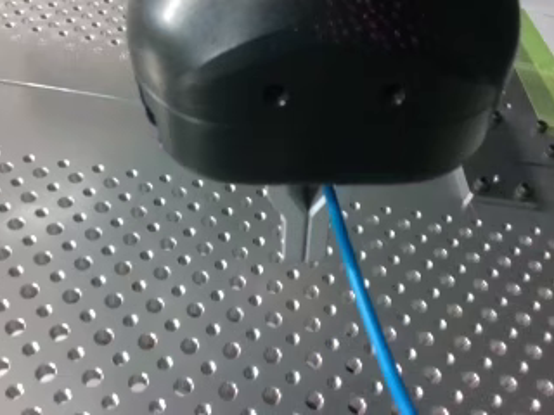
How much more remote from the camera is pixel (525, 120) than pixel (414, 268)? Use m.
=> The gap is 0.129 m.
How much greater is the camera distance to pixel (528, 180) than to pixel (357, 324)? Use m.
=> It's 0.107 m farther away.
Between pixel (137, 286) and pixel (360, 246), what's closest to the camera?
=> The closer one is pixel (137, 286).
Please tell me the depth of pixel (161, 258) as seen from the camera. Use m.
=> About 0.279 m.
